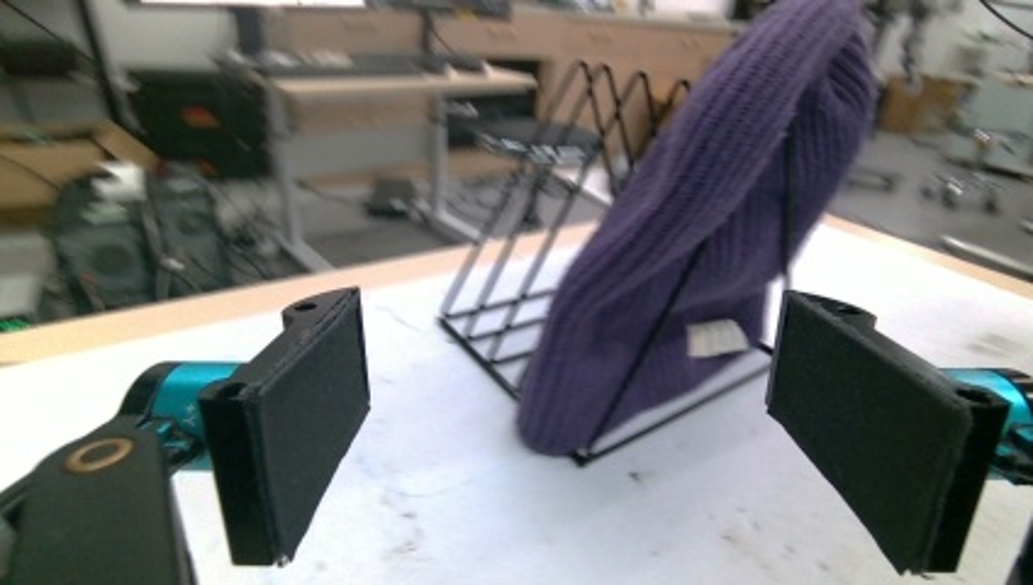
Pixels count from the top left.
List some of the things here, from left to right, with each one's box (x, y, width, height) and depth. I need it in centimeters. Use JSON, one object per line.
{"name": "office desk", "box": [0, 219, 1033, 366], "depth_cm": 26.1}
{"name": "cardboard box", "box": [0, 122, 158, 107], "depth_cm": 184.8}
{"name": "office desk", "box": [261, 68, 275, 203], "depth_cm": 124.8}
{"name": "black wire rack", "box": [439, 61, 331, 405], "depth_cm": 41.1}
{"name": "office chair", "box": [475, 117, 124, 112], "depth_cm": 123.1}
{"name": "purple knit hat", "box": [516, 0, 359, 456], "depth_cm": 20.6}
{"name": "cardboard box", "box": [880, 76, 90, 58], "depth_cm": 401.9}
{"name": "office chair", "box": [921, 127, 90, 87], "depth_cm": 341.2}

